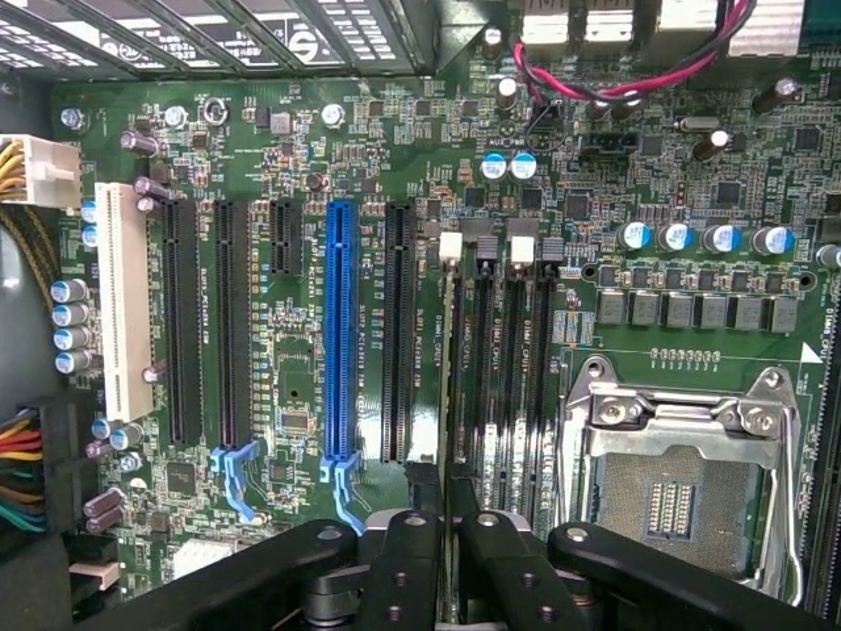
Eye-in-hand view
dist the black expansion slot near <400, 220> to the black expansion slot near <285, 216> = 1.6 inches
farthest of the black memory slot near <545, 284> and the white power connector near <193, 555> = the white power connector
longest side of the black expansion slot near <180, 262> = 3.6 inches
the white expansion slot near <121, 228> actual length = 3.4 inches
